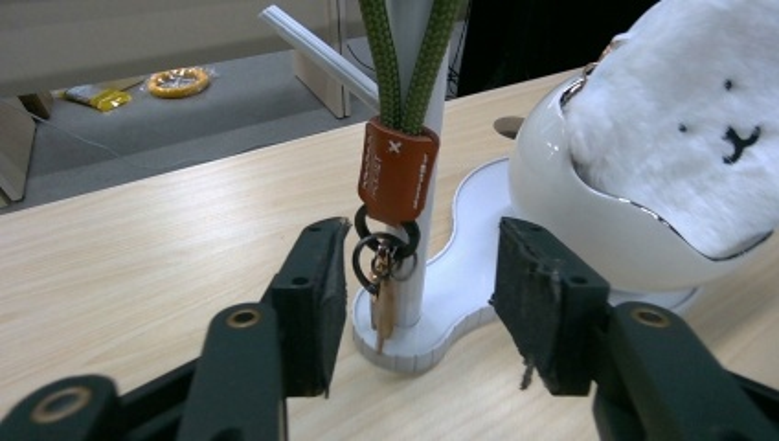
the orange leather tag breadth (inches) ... 0.9
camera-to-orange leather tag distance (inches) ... 5.0
